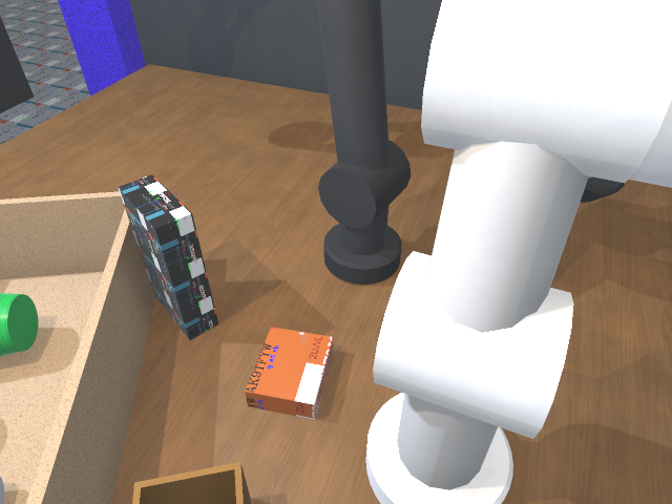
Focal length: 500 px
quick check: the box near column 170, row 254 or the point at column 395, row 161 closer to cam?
the box near column 170, row 254
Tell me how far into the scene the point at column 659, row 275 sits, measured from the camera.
0.658 meters
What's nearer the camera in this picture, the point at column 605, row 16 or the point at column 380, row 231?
the point at column 605, row 16
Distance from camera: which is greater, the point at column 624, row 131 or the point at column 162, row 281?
the point at column 162, row 281
